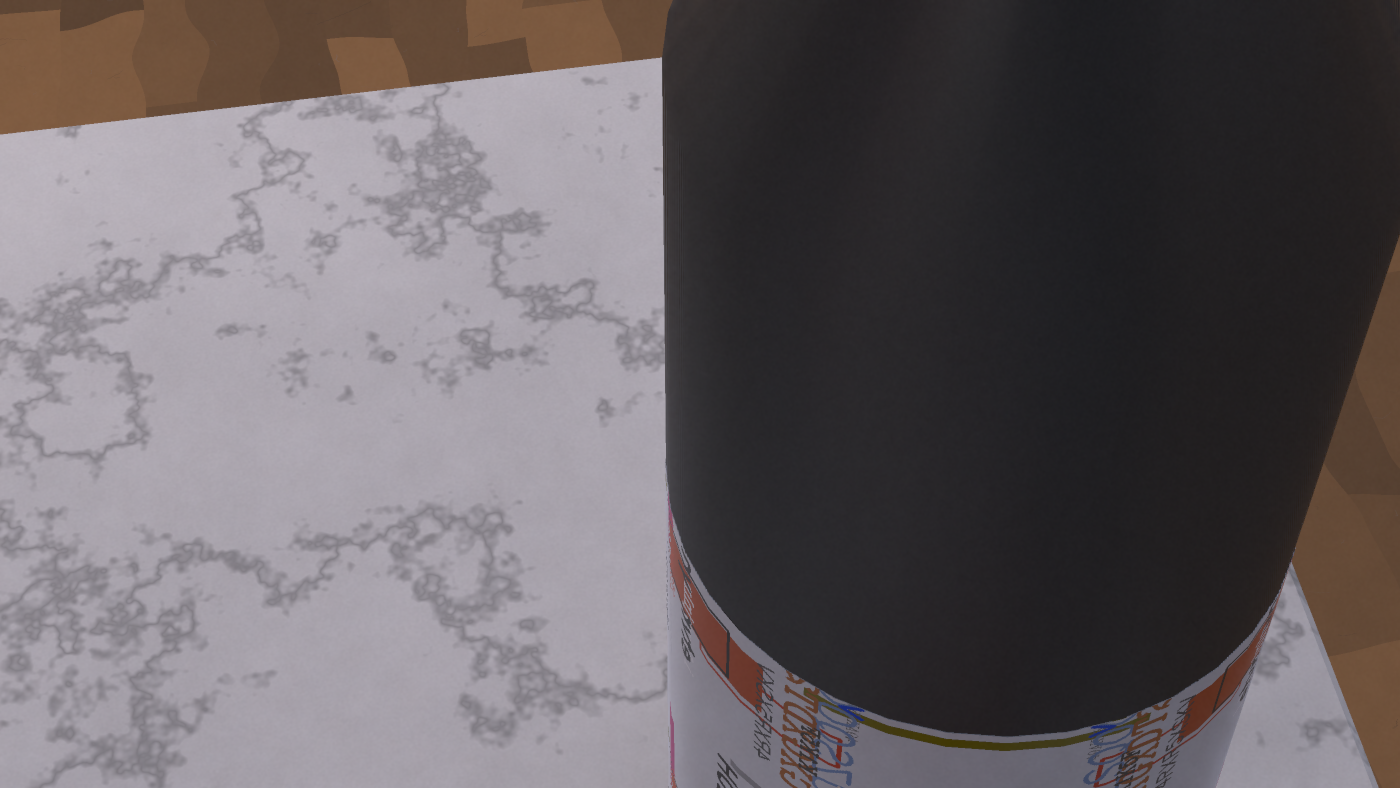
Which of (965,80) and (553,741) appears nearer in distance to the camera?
(965,80)

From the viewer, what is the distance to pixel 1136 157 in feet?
0.82

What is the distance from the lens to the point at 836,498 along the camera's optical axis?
291 millimetres

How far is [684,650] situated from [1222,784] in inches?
6.93

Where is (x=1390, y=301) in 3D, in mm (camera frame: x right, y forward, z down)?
(394, 1424, -53)

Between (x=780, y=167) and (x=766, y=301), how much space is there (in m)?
0.02

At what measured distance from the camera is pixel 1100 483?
27.8 centimetres

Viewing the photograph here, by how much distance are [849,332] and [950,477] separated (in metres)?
0.02

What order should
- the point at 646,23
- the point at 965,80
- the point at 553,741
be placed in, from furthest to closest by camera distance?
the point at 646,23 > the point at 553,741 > the point at 965,80

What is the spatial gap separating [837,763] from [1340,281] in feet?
0.34

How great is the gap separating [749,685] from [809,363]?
7.5cm

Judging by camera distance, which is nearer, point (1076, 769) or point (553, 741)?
point (1076, 769)

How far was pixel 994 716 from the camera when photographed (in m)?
0.32

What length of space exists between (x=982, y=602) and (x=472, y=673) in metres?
0.23

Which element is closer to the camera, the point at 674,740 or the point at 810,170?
the point at 810,170

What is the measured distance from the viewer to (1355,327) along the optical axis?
0.28m

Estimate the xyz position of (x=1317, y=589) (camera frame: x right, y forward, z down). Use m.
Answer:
(0.322, 1.301, 0.102)

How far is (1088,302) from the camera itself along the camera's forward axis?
0.26 metres

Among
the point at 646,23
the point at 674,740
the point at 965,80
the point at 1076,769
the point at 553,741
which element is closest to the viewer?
the point at 965,80

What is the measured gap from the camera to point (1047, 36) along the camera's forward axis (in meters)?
0.25

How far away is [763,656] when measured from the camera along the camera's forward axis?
32.9cm

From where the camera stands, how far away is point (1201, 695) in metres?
0.33

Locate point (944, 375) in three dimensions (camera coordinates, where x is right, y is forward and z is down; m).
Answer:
(0.026, 0.266, -0.002)
